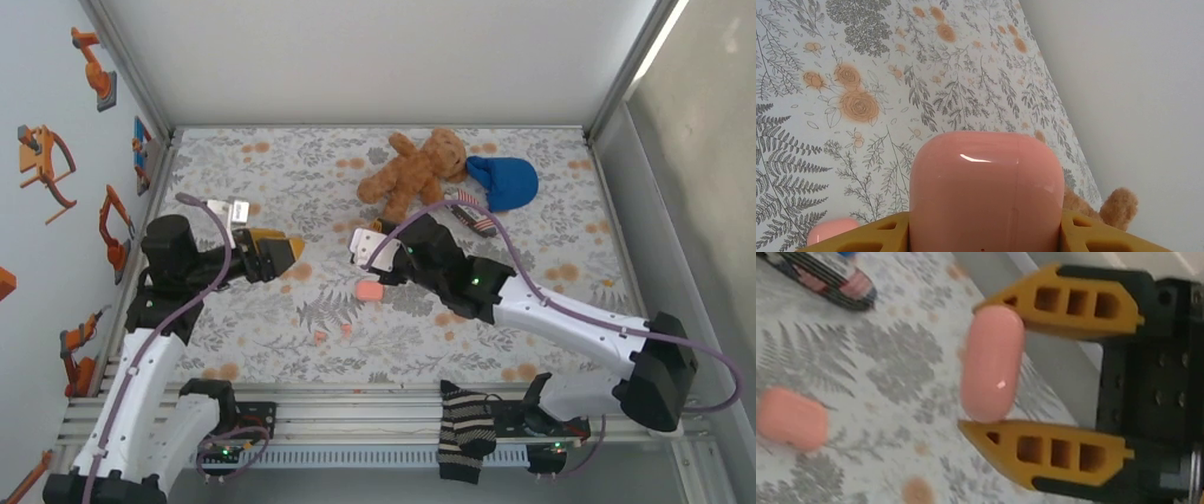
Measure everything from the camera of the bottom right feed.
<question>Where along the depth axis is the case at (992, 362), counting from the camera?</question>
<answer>Maybe 19.4 cm.</answer>
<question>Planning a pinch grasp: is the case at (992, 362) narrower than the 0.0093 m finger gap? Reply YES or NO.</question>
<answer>NO</answer>
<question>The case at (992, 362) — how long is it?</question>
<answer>Estimated 4.3 cm.</answer>
